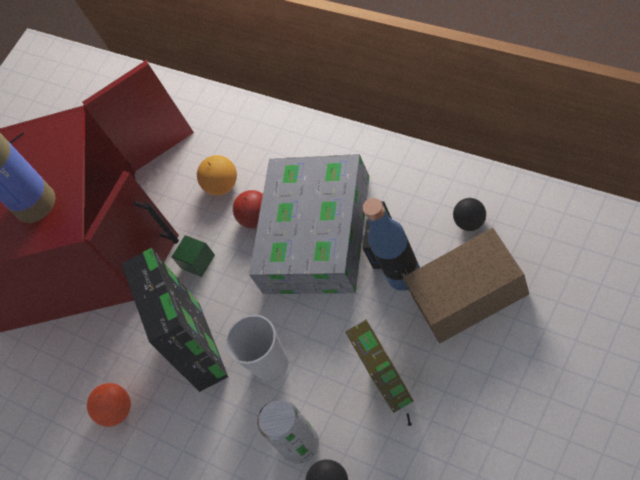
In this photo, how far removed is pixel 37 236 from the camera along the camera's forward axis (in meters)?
1.832

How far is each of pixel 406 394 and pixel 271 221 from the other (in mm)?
396

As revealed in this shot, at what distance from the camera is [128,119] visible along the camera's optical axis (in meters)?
2.024

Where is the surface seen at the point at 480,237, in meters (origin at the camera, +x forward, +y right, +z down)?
(1.770, 0.260, -0.004)

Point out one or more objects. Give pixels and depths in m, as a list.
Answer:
- box (467, 285): 1.735 m
- can (288, 431): 1.644 m

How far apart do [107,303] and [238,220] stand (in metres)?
0.285

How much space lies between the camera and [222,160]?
2006mm

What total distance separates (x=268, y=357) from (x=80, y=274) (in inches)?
15.13

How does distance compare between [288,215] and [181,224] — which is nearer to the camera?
[288,215]

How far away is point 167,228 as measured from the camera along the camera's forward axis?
1.923 meters

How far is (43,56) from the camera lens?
2.364 meters

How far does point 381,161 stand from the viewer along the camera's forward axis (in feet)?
6.510

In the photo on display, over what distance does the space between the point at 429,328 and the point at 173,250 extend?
51.7cm

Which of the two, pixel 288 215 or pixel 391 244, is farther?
pixel 288 215

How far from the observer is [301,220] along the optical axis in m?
1.878

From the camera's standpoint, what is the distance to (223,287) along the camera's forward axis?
6.389ft

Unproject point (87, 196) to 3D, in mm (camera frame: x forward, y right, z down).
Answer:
(2129, -453, -85)
